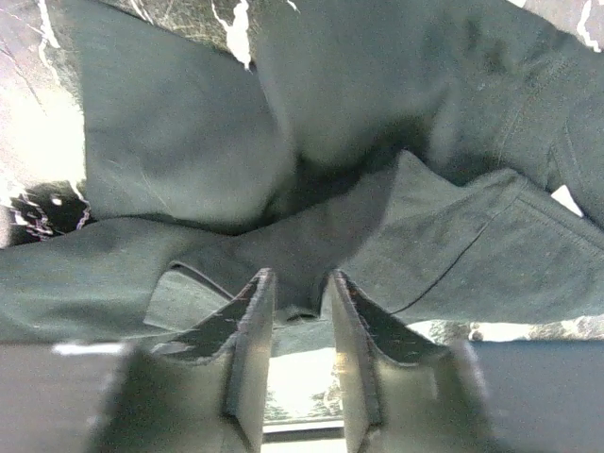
Point [543, 176] is at a depth of 221 mm.
From the lens, point [168, 108] is about 210 mm away.
Straight-line distance, point [543, 176] to point [375, 232]: 107 mm.
Measured point to point, point [168, 108] and point [13, 192] are 133 mm apart.
Point [375, 232] appears at a camera distance of 225 mm.
